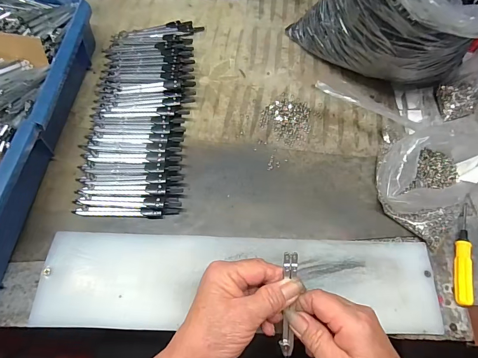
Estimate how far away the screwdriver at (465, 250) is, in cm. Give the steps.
Edges: (464, 205), (463, 307)
Real size across the view ≈ 11.4 cm
Size in the image = √((464 - 463)² + (307 - 205)²) = 102 px
Focal length ≈ 320 px
Depth = focal length × real size / size in the image = 320 × 11.4 / 102 = 35.8 cm
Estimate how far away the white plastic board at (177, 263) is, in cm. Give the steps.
Edges: (38, 279), (436, 289)
Real size across the view ≈ 41.3 cm
Size in the image = √((436 - 38)² + (289 - 279)²) = 398 px
Depth = focal length × real size / size in the image = 320 × 41.3 / 398 = 33.2 cm
